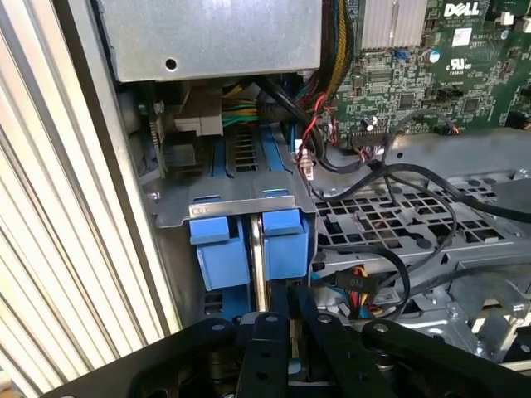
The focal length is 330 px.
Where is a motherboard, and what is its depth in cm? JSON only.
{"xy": [450, 57], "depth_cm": 25.0}
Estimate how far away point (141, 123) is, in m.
0.134
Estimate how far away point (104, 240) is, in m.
0.338
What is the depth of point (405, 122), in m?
0.272
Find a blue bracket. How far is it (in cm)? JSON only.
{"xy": [286, 234], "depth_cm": 14.8}
